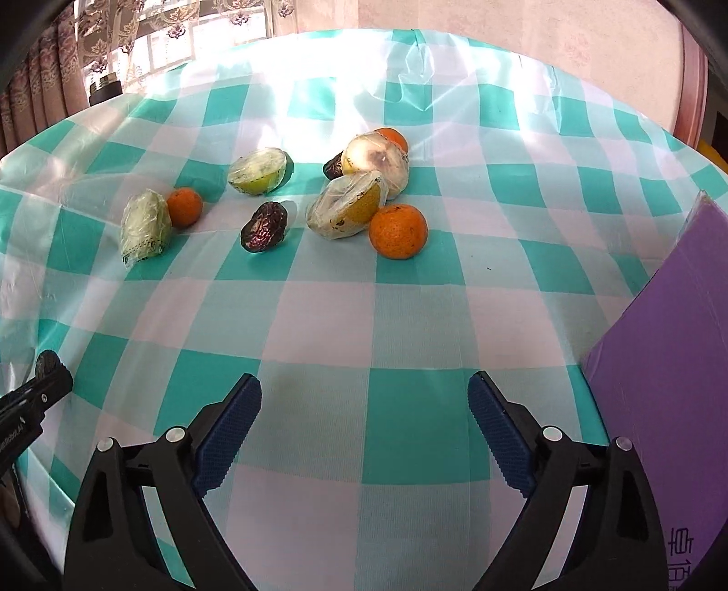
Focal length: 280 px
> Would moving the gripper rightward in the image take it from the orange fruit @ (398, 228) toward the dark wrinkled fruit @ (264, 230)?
no
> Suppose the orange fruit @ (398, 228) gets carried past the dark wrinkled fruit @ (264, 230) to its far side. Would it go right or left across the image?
left
